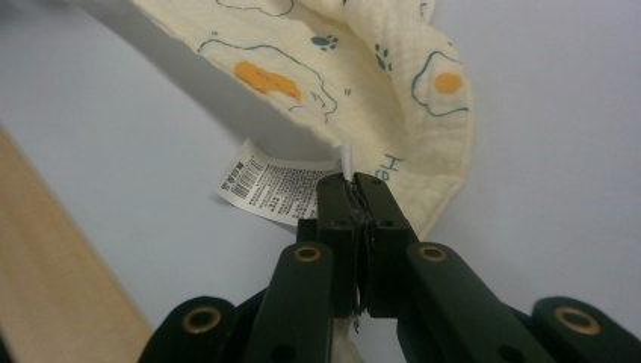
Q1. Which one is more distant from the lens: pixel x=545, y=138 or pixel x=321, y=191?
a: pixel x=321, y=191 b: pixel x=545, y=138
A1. b

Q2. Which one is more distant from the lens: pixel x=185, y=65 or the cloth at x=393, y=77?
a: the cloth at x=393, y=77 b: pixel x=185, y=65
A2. b

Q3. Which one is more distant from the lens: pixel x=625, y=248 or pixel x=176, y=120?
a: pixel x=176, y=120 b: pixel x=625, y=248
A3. a

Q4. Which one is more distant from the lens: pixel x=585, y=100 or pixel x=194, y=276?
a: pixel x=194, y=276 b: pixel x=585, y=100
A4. b

